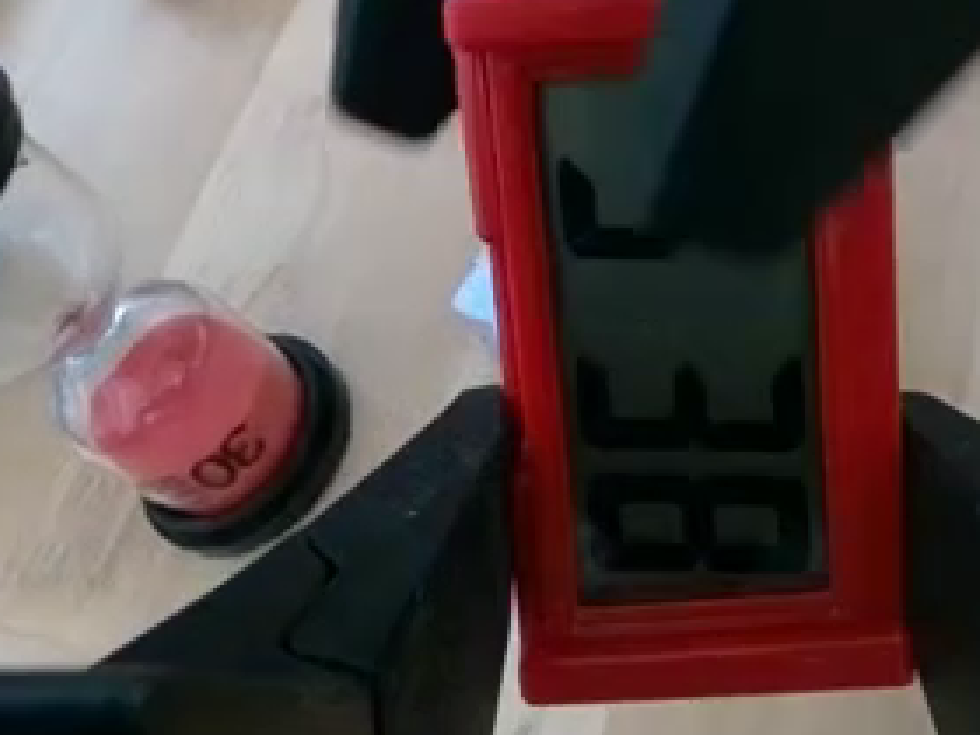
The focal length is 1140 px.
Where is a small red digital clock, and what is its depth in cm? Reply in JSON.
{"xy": [698, 362], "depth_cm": 9.0}
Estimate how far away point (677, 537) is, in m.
0.094
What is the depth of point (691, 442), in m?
0.092
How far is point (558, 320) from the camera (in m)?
0.090
